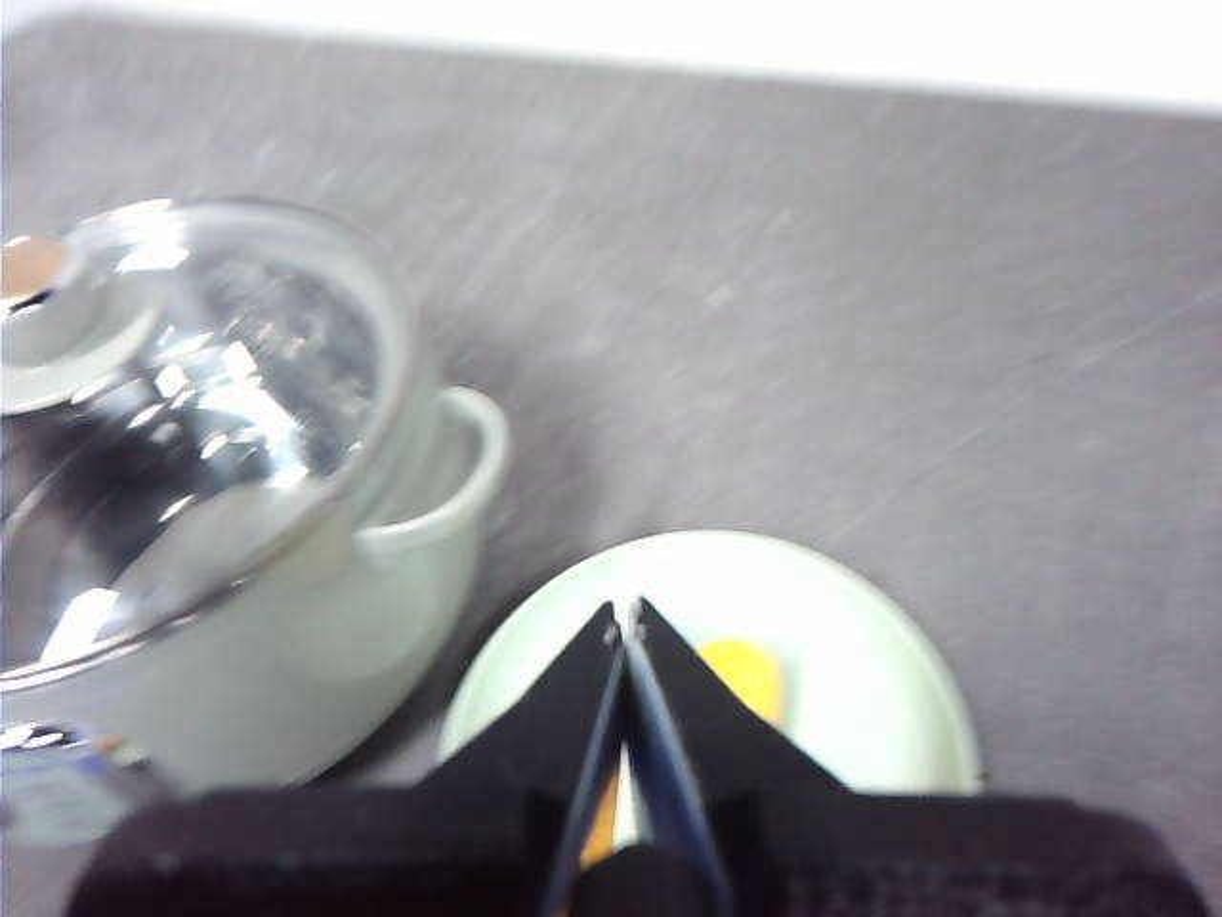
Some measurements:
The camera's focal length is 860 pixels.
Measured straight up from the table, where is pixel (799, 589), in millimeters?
17 mm
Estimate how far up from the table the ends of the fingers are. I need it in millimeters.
233 mm
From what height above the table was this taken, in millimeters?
351 mm
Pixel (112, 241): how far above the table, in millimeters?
145 mm
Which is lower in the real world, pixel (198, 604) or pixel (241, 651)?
pixel (241, 651)
